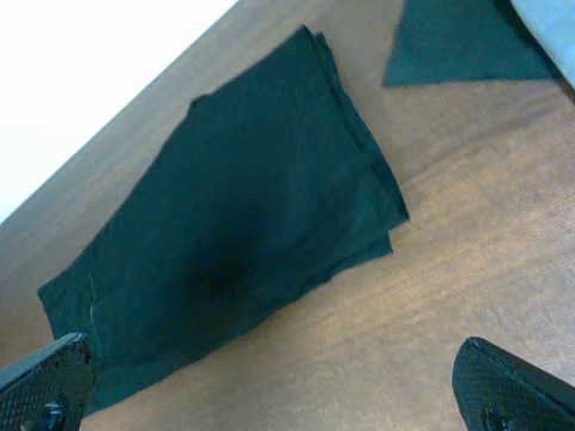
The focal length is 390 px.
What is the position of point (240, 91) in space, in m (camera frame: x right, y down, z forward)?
(-0.062, -0.161, 0.501)

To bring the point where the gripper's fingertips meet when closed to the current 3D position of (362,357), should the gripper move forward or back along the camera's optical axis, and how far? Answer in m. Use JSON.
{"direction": "forward", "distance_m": 0.238}

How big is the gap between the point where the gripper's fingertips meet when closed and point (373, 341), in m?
0.259

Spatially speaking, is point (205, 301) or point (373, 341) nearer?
point (373, 341)

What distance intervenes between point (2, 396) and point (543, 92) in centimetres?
38.4

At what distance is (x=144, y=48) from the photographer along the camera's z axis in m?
0.604

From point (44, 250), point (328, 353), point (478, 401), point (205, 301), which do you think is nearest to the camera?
point (478, 401)

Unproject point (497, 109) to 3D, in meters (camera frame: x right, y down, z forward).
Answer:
(0.178, -0.090, 0.334)

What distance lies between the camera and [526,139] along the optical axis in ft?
1.036

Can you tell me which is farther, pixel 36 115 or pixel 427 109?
pixel 36 115

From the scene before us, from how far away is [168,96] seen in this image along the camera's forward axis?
1.998ft

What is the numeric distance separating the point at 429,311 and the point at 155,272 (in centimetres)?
33.0

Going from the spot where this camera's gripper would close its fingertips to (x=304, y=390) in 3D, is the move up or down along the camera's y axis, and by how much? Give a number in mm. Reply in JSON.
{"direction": "down", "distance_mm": 124}

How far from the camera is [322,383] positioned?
13.56 inches

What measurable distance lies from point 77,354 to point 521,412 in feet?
0.303

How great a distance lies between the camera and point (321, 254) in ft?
1.239

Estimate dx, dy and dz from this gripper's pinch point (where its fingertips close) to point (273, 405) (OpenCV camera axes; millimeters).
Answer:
(-9, 143, 267)

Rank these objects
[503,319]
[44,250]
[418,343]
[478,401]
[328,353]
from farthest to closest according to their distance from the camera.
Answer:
[44,250]
[328,353]
[418,343]
[503,319]
[478,401]

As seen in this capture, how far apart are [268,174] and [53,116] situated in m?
0.452

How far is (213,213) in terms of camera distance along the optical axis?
0.465 meters

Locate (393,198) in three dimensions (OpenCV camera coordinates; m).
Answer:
(0.095, -0.016, 0.354)

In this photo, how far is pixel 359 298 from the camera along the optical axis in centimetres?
35.0

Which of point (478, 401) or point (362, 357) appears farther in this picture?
point (362, 357)

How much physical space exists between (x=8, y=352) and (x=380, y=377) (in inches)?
25.62

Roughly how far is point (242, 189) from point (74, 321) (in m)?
0.324

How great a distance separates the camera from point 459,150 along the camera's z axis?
0.342 metres

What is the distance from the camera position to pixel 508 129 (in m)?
0.325
